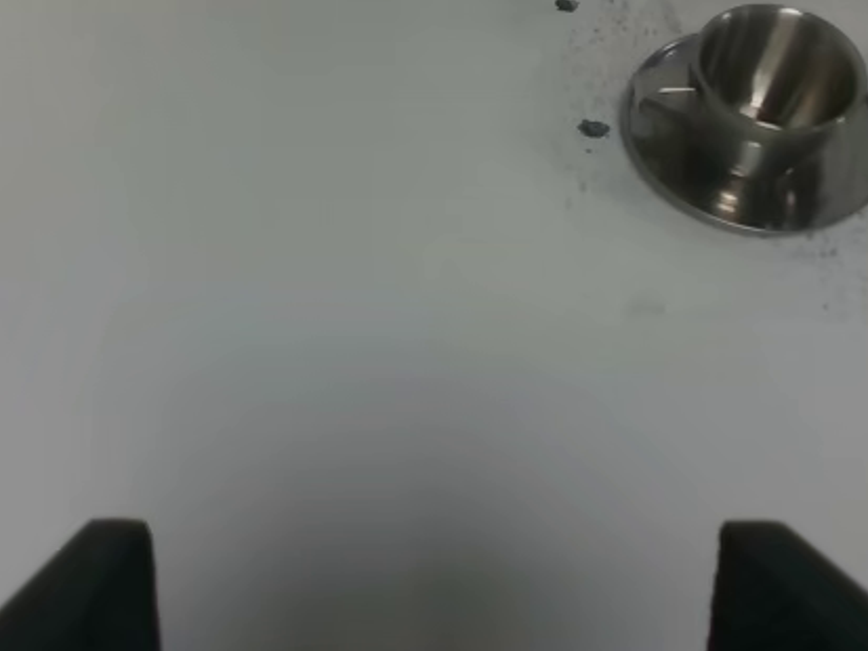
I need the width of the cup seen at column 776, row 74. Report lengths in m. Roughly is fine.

Something like 0.06m.

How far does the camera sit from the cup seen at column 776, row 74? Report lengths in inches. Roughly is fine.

18in, roughly.

